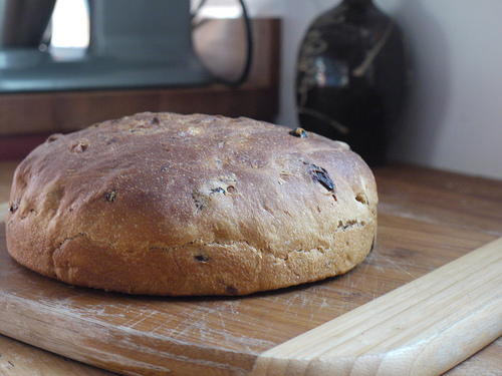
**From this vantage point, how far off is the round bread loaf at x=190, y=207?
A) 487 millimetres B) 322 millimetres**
A

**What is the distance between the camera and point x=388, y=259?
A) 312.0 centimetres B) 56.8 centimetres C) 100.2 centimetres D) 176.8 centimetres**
B

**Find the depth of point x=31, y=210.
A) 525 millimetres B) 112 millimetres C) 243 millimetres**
A

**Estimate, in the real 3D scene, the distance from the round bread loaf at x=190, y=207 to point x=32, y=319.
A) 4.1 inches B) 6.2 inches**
A

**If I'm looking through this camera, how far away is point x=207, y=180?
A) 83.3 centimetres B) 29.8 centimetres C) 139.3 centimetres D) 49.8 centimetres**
D

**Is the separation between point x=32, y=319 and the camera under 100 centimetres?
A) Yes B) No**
A

